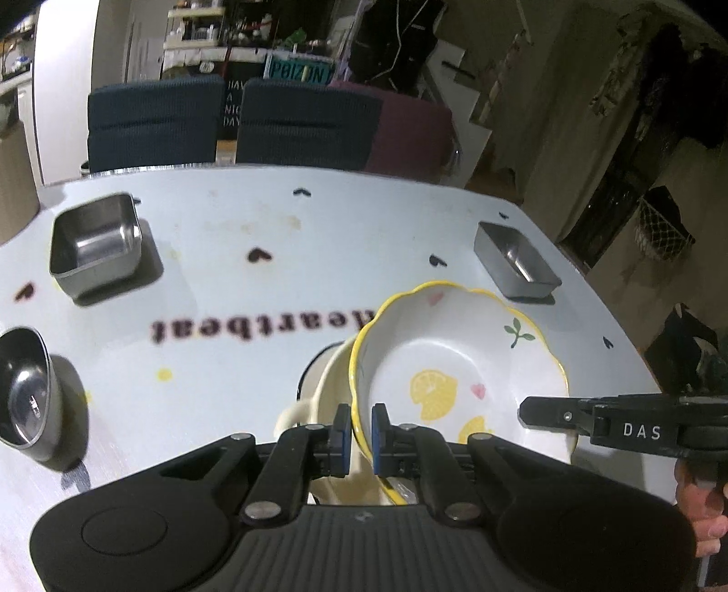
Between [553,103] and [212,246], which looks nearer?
[212,246]

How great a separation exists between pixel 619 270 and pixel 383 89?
74.90 inches

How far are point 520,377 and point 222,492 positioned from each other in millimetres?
194

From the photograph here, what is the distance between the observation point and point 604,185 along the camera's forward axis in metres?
1.903

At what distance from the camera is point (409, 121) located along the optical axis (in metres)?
1.648

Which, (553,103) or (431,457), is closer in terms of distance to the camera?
(431,457)

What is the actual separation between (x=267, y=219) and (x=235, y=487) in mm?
391

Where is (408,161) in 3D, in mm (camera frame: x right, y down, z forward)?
(269, -1036, 1858)

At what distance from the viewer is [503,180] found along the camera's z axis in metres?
2.603

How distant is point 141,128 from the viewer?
0.604m

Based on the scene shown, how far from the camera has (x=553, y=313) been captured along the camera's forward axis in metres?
0.452

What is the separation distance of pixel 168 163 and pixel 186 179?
43.0cm

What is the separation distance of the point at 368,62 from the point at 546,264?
65.97 inches

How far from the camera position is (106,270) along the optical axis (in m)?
0.245

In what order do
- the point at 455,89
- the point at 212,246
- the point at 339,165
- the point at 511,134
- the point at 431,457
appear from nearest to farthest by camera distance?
the point at 431,457, the point at 212,246, the point at 339,165, the point at 455,89, the point at 511,134

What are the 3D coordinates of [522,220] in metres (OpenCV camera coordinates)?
(0.346, -0.245, 0.657)

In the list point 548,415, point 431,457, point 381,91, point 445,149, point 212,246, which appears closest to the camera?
point 431,457

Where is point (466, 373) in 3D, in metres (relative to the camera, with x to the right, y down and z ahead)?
(0.065, 0.026, 0.207)

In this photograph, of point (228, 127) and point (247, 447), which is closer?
point (247, 447)

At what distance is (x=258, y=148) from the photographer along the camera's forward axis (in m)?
0.765

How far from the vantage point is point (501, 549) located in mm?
47

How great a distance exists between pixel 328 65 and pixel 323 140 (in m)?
1.129

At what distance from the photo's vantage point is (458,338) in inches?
8.21
